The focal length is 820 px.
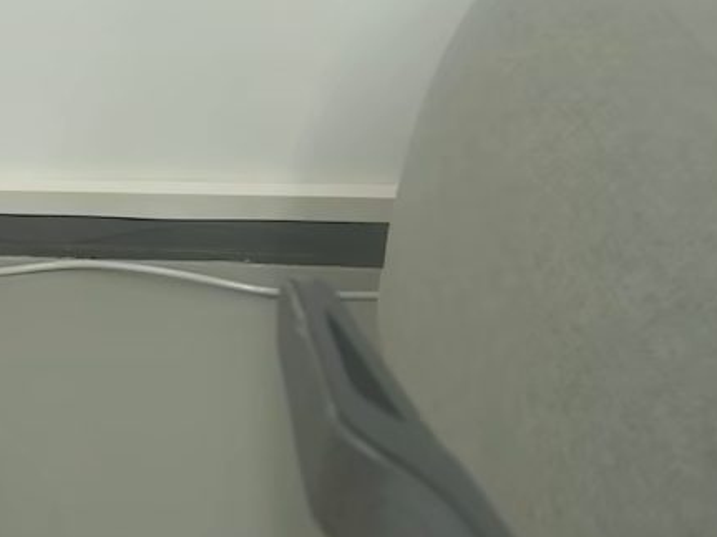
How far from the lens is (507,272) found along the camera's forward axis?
0.284 metres

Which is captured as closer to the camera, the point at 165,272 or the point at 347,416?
the point at 347,416

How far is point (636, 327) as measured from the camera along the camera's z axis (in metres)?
0.217

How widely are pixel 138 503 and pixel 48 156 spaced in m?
0.263

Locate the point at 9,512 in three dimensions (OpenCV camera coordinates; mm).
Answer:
(-206, 151, 466)

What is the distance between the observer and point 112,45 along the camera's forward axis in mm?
522

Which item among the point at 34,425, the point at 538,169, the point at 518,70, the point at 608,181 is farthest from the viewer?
the point at 34,425

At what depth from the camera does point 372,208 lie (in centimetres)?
63.7

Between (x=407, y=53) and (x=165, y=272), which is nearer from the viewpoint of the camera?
(x=407, y=53)

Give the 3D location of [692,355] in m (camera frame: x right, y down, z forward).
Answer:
(0.067, 0.018, 0.200)

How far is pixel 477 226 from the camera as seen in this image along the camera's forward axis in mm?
315

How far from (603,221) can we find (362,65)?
350mm

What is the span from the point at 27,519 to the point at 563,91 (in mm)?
378

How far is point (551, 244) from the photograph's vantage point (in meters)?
0.258

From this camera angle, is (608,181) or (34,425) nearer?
(608,181)

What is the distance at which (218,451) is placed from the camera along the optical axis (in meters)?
0.526

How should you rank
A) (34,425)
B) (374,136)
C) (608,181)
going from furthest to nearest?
(374,136)
(34,425)
(608,181)

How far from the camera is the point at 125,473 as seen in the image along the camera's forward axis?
50.1 centimetres

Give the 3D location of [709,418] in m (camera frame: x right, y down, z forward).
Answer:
(0.067, 0.030, 0.191)

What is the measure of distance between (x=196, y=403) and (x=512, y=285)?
321 millimetres

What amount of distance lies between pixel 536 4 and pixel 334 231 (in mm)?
353

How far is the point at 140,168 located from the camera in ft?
1.958
